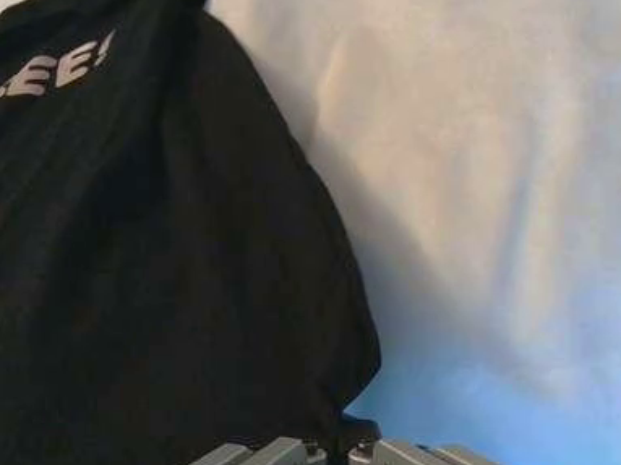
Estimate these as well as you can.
Question: Determine the additional camera distance of the clothes at pixel (31, 298) over the surface at (320, 318). Use centimeters. Tell me briefly.
Answer: Looks like 5.6 cm.

Question: Determine the additional camera distance of the surface at (467, 17) over the surface at (98, 334). Use centimeters. Tell me briefly.
Answer: Looks like 5.6 cm.

Question: Determine the additional camera distance of the surface at (493, 41) over the surface at (513, 190). Use centimeters. Tell me briefly.
Answer: Looks like 6.2 cm.

Question: Determine the additional camera distance of the surface at (13, 240) over the surface at (458, 110). Use centimeters. Tell me briefly.
Answer: Looks like 5.3 cm.

